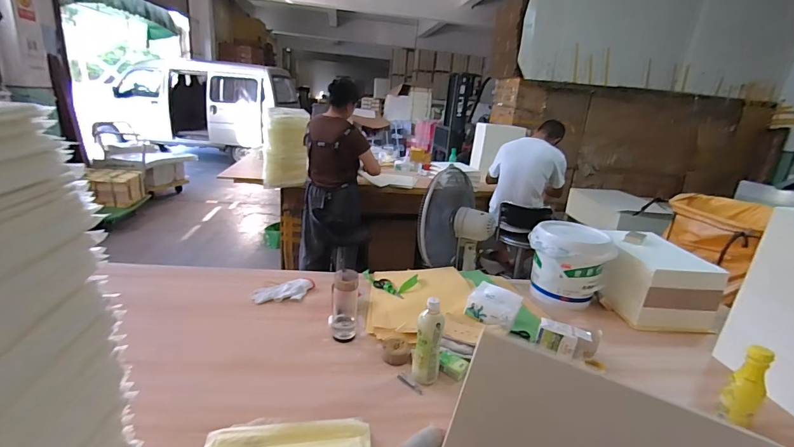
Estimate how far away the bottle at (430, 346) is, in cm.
91.3
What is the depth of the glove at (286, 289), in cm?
128.6
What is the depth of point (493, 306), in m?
1.163
